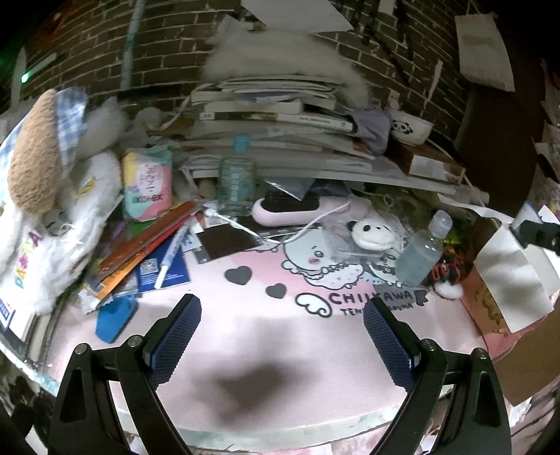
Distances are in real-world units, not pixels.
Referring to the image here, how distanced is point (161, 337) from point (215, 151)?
11.25 inches

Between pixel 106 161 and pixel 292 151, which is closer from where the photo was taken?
pixel 106 161

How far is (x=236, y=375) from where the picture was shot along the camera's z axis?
0.468ft

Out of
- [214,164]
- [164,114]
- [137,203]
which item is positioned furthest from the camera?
[164,114]

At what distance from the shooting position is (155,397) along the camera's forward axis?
4.3 cm

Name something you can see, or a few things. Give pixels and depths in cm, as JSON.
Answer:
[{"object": "cluttered pink worktop", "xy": [280, 335], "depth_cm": 17.8}]

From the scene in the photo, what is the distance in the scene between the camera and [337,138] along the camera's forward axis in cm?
33.3

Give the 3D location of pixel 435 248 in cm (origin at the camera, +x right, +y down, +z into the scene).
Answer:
(19.2, 1.2, 21.5)

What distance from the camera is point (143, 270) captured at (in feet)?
0.635

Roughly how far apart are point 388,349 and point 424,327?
0.187 metres

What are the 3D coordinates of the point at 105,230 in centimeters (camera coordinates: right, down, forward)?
(-21.9, -1.0, 20.6)

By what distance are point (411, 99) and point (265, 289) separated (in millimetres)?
753

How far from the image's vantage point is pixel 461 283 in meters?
0.251

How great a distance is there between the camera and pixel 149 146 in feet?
0.901

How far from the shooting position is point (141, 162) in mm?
212

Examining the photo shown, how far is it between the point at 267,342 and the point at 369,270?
166 mm

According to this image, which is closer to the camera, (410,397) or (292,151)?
(410,397)

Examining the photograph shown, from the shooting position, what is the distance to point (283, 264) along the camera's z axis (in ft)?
0.812
